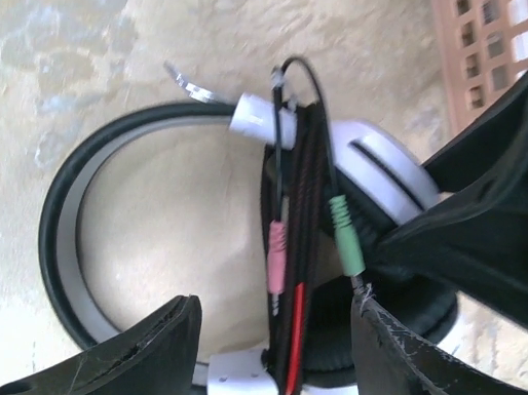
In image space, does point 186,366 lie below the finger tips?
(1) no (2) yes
(2) yes
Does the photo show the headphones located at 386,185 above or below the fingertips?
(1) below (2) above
(2) above
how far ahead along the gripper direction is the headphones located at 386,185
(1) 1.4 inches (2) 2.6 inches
(2) 2.6 inches
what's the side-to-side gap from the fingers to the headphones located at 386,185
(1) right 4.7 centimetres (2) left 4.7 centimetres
(1) right 4.7 centimetres
